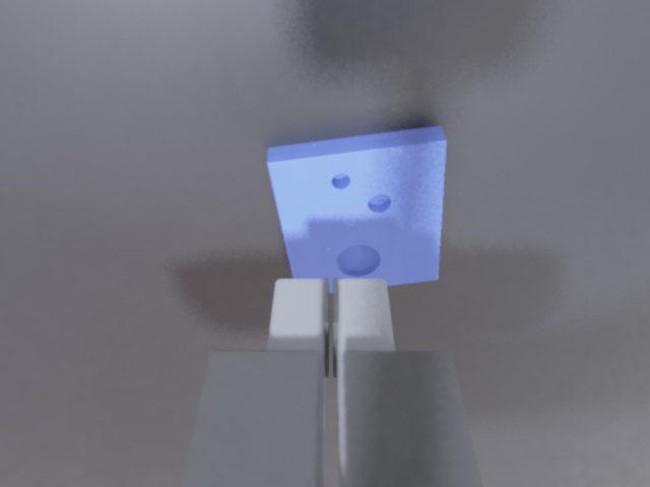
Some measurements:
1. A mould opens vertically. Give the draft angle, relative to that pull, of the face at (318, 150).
0°.
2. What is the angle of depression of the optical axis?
48°.
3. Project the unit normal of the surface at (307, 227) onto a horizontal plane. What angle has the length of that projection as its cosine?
90°.
